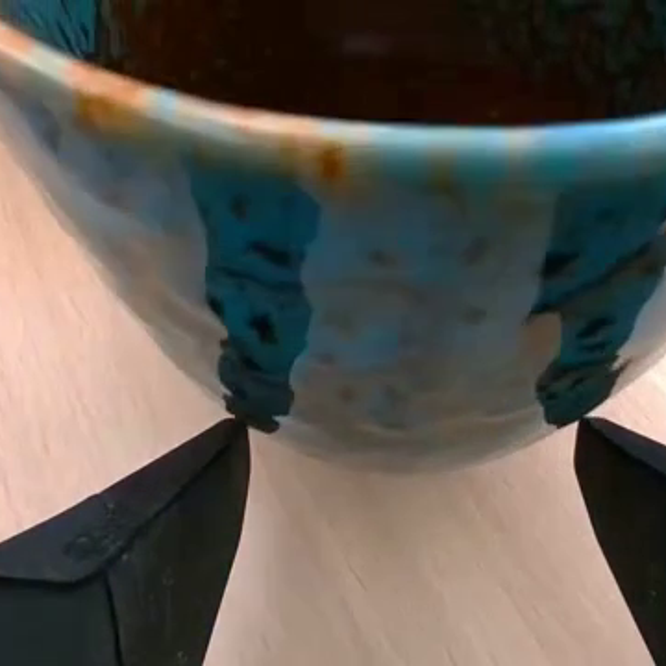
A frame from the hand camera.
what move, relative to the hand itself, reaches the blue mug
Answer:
0.6 cm left, 4.3 cm up, 4.8 cm back.
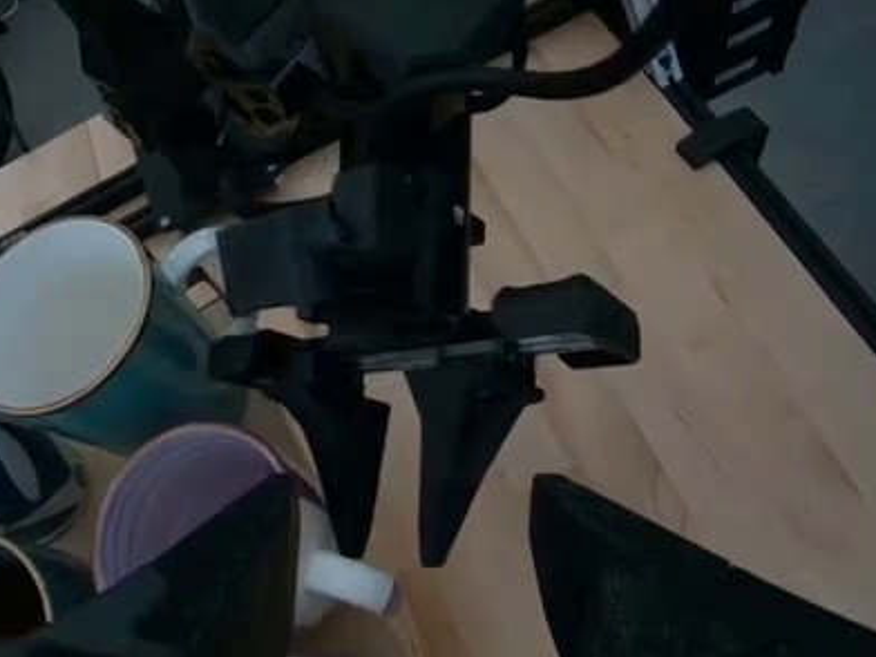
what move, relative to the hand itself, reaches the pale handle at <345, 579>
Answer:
1.7 cm left, 10.9 cm down, 13.8 cm forward.
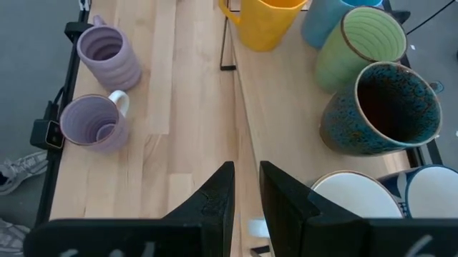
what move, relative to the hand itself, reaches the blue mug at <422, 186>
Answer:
18.1 cm right, 7.5 cm down, 9.5 cm forward.
